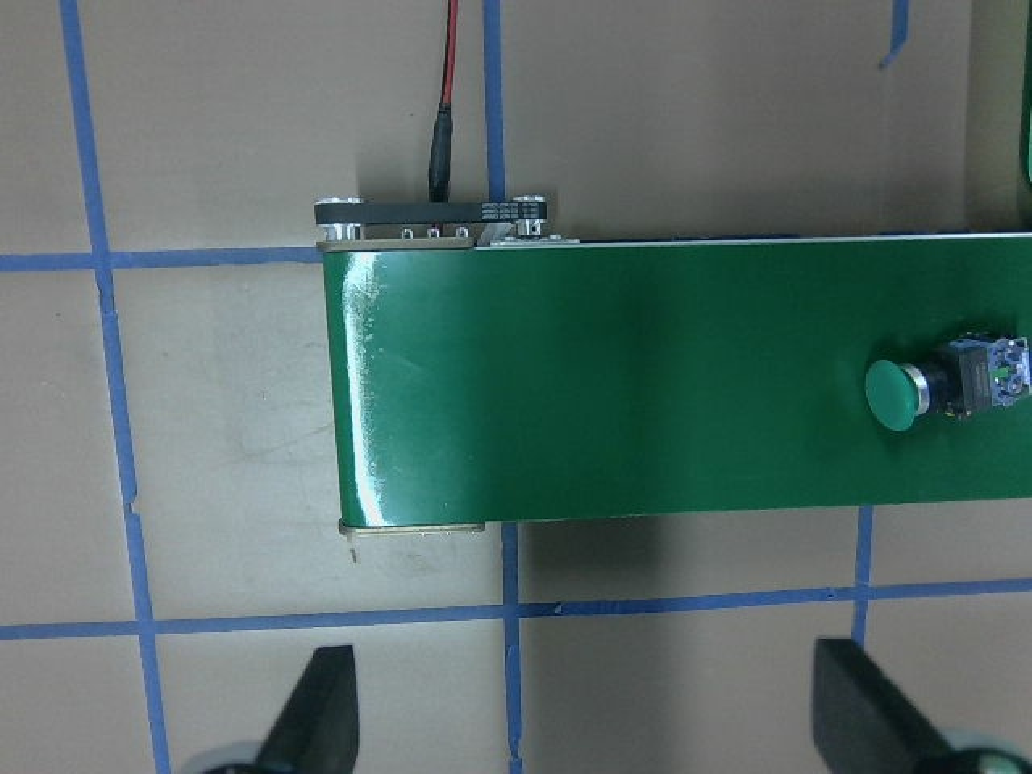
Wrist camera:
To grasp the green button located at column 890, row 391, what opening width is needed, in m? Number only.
0.037
